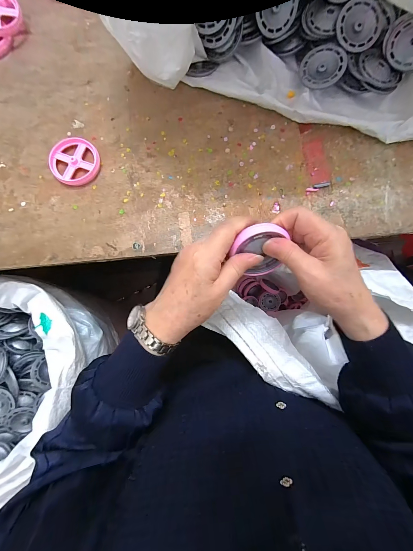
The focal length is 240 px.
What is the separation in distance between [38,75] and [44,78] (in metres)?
0.012

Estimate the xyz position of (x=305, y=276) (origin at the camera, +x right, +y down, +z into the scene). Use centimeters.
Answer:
(9.3, 0.1, 22.1)

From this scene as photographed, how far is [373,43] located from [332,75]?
64mm

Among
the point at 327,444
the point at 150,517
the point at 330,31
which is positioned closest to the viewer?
the point at 150,517

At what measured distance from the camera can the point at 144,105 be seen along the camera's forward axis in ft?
1.114

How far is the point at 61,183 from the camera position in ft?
1.048

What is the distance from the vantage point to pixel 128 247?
309mm

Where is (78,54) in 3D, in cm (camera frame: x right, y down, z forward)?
(-19.5, -33.5, 35.7)

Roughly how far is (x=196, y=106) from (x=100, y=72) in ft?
0.511

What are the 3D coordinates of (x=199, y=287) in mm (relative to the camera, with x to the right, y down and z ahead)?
(-7, 11, 216)

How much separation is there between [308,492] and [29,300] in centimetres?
41.2

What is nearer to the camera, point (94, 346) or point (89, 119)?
point (89, 119)

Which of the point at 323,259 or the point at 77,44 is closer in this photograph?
the point at 323,259

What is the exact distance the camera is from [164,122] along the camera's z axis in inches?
13.20

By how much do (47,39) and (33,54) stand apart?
0.113ft

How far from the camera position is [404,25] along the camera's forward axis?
0.303 metres

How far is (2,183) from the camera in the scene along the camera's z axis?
32.1cm

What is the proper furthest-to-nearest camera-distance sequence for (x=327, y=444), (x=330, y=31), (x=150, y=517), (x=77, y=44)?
1. (x=77, y=44)
2. (x=330, y=31)
3. (x=327, y=444)
4. (x=150, y=517)

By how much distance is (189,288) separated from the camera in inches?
8.62

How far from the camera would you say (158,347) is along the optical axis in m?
0.231

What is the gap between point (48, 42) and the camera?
1.182 feet

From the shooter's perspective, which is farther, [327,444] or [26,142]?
[26,142]

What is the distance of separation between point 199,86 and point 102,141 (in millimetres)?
161
